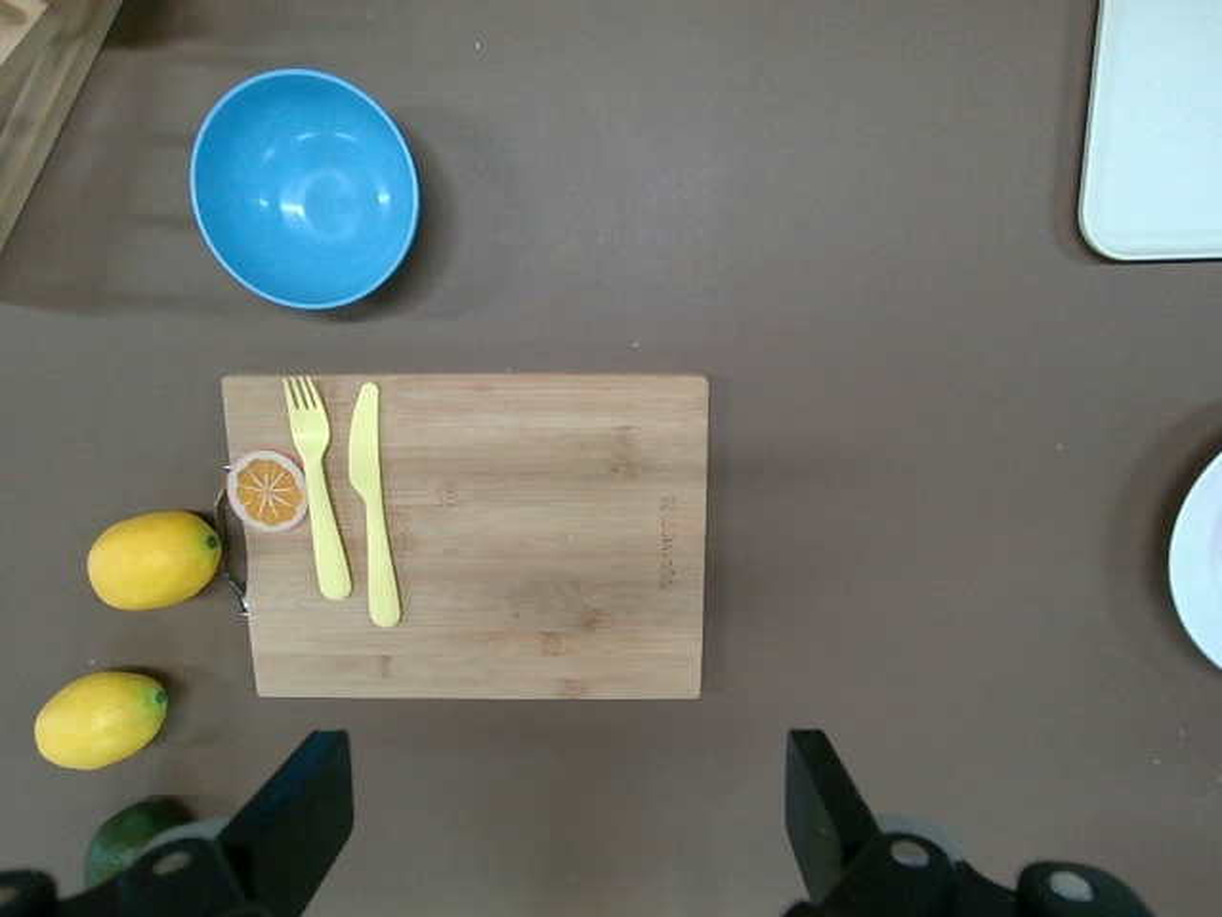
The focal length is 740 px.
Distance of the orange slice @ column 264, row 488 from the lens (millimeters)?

507 mm

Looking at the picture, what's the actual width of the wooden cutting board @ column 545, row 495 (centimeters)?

32.2 cm

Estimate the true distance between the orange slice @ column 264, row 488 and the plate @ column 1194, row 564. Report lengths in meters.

0.658 m

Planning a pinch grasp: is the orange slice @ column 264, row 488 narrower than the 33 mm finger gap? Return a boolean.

false

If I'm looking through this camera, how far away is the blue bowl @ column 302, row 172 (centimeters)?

46.6 cm

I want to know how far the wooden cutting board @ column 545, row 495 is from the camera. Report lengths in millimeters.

512 mm

